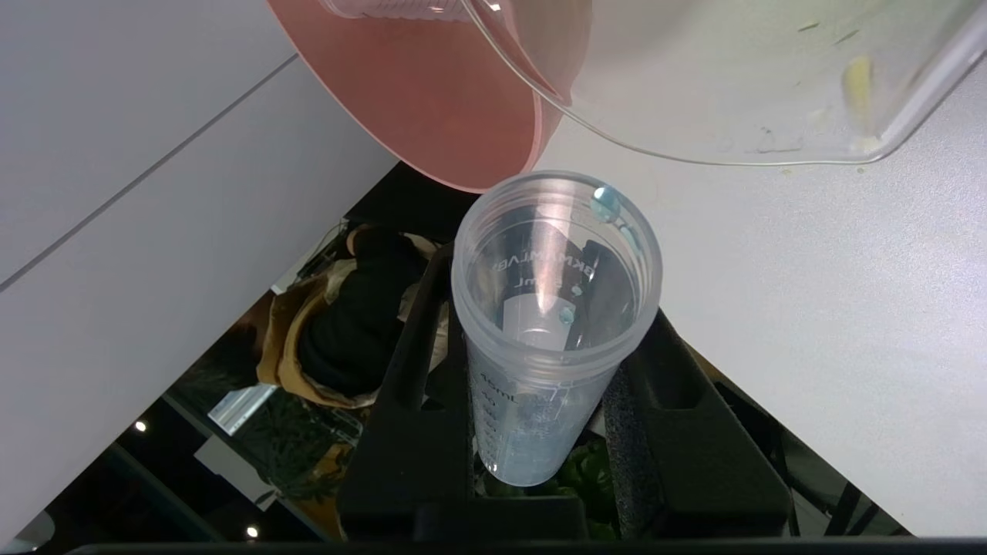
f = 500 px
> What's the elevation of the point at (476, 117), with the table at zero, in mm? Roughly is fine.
44 mm
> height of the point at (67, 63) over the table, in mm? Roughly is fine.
150 mm
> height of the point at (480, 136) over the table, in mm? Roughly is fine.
53 mm
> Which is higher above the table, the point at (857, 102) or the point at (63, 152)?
the point at (63, 152)
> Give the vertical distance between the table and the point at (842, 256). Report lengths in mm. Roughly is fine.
0 mm
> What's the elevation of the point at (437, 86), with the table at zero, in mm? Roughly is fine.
41 mm
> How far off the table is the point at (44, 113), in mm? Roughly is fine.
174 mm
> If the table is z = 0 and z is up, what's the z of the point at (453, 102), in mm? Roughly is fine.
43 mm
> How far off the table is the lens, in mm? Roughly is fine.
169 mm
